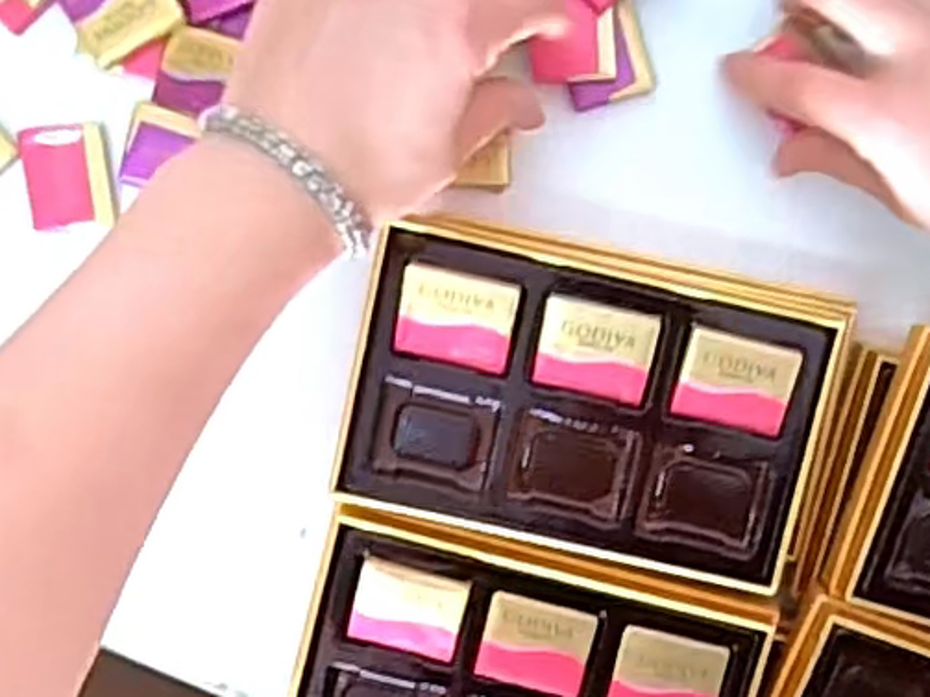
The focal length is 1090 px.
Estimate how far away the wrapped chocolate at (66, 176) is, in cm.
42.3
